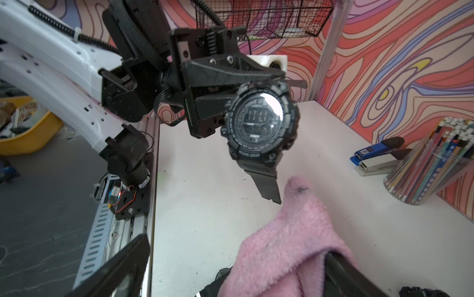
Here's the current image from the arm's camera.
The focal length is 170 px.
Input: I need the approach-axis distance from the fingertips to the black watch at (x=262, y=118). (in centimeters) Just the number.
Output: 5
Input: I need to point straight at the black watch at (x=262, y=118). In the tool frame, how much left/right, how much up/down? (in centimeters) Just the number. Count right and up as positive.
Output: 2, 5
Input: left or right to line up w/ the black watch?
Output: right
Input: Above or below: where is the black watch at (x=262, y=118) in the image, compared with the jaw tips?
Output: above
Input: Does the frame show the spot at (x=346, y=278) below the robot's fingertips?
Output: yes
